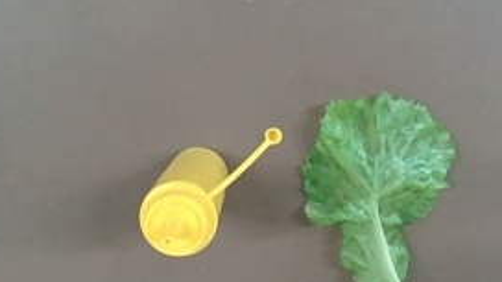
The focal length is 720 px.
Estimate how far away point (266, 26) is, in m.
0.550
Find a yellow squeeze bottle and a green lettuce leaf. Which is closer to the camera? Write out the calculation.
Yellow squeeze bottle: pixel (185, 203), depth ≈ 42.2 cm
Green lettuce leaf: pixel (381, 157), depth ≈ 55.0 cm
Compare the depths: 42.2 < 55.0
Closer to the camera: yellow squeeze bottle
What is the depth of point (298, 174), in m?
0.570
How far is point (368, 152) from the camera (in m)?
0.550
